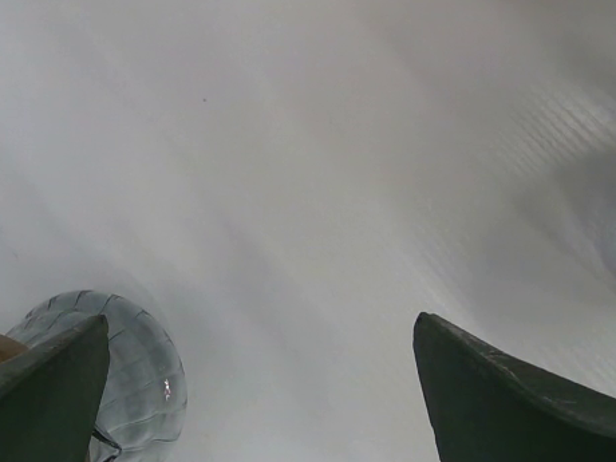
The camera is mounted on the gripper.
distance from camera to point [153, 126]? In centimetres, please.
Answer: Around 28.5 cm.
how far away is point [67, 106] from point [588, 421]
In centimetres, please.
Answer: Around 29.7 cm.
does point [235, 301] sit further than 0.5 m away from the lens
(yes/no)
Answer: No.
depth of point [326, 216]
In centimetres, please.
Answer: Around 27.0 cm.
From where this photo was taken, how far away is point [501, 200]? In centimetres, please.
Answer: Around 25.8 cm.
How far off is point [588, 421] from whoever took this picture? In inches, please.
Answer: Around 3.0 in.
